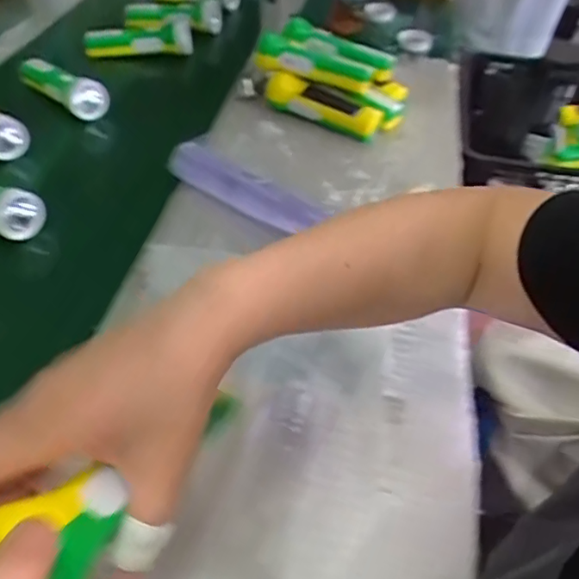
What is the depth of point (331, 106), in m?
0.721
